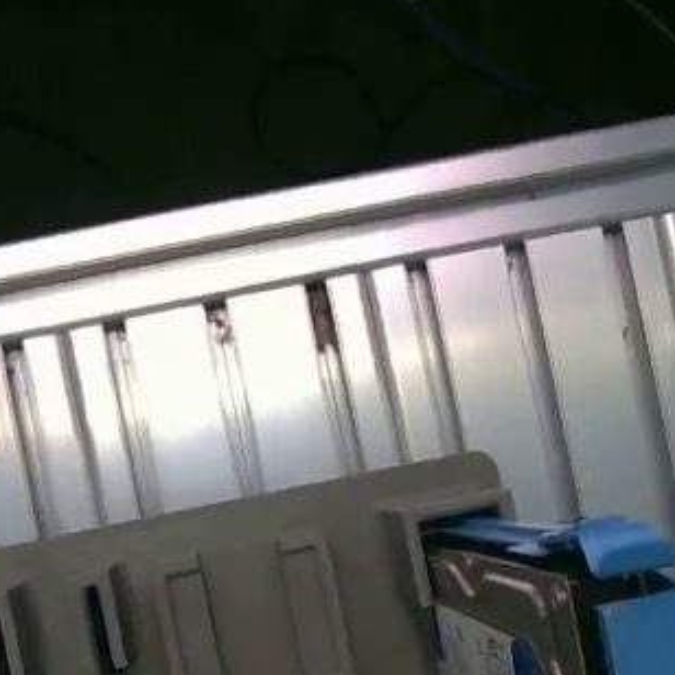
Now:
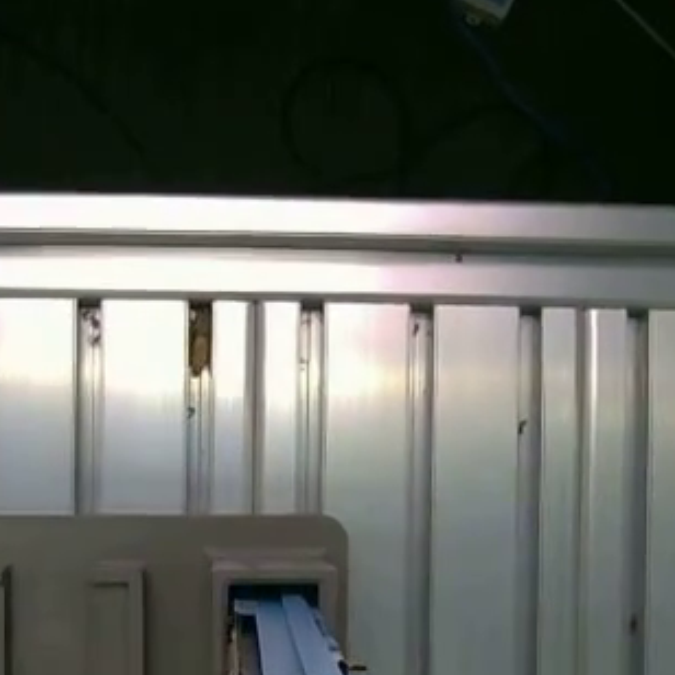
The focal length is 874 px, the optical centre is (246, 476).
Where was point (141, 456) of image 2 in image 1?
[290, 435]
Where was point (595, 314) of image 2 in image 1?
[670, 218]
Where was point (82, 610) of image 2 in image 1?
[272, 581]
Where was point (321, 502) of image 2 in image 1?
[463, 442]
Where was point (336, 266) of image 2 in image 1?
[427, 225]
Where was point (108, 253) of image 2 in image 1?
[223, 256]
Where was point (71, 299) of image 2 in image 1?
[198, 305]
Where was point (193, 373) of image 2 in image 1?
[320, 350]
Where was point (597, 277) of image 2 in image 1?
[664, 183]
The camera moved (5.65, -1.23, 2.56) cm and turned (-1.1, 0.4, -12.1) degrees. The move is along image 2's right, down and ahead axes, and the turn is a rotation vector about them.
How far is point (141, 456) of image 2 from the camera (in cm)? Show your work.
Same point in image 1: (290, 435)
Lens distortion: small
Corrected for the turn = (290, 435) rotated by (1.1, -0.4, 12.1) degrees = (293, 428)
Disparity in x = 293 - 141 = 152 px
Pixels from centre = 293 - 246 = 47 px
Depth = (focal length * move right - pixels from centre * move ahead) / disparity = (874 * 5.65 - 47 * 2.56) / 152 = (4938.1 - 120.32) / 152 = 4817.78 / 152 = 31.7 cm
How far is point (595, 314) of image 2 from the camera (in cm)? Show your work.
Same point in image 1: (670, 218)
Lens distortion: small
Corrected for the turn = (670, 218) rotated by (1.1, -0.4, 12.1) degrees = (711, 295)
Disparity in x = 711 - 595 = 116 px
Pixels from centre = 711 - 246 = 465 px
Depth = (focal length * move right - pixels from centre * move ahead) / disparity = (874 * 5.65 - 465 * 2.56) / 116 = (4938.1 - 1190.4) / 116 = 3747.7 / 116 = 32.3 cm
